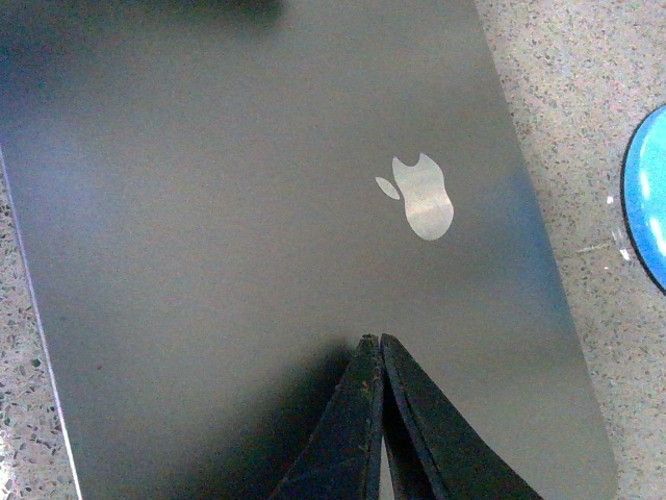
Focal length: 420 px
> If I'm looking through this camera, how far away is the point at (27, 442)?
Roughly 136 mm from the viewpoint.
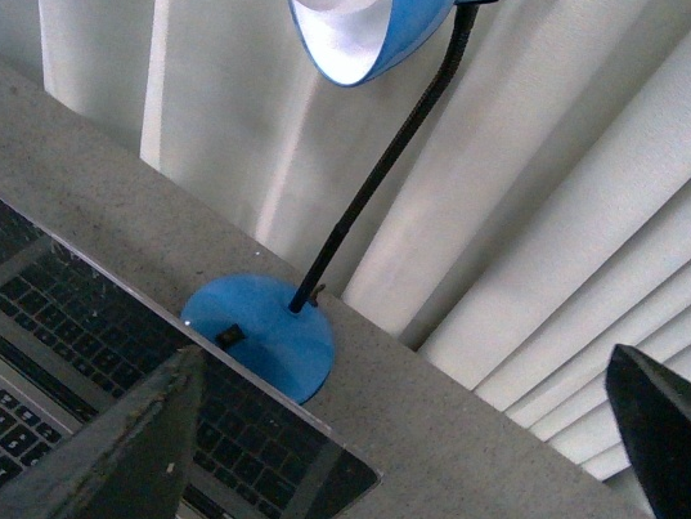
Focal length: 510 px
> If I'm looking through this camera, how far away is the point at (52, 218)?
Roughly 477 mm from the viewpoint.
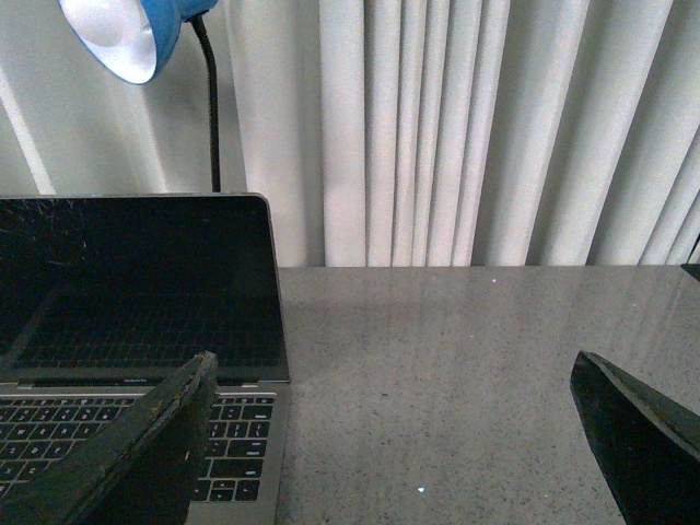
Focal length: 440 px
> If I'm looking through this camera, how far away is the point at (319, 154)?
Roughly 583 mm from the viewpoint.
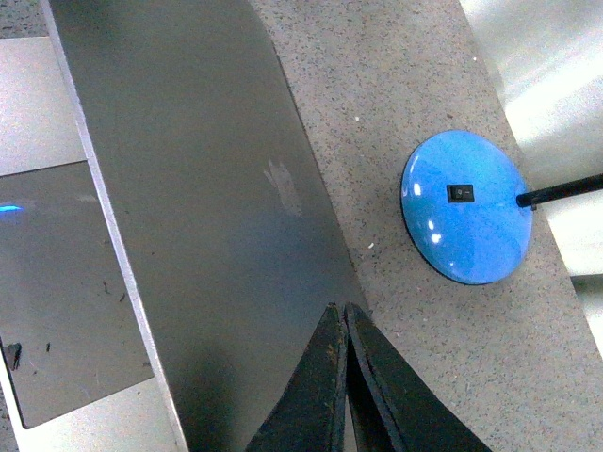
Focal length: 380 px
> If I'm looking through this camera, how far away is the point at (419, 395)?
Roughly 67 mm from the viewpoint.
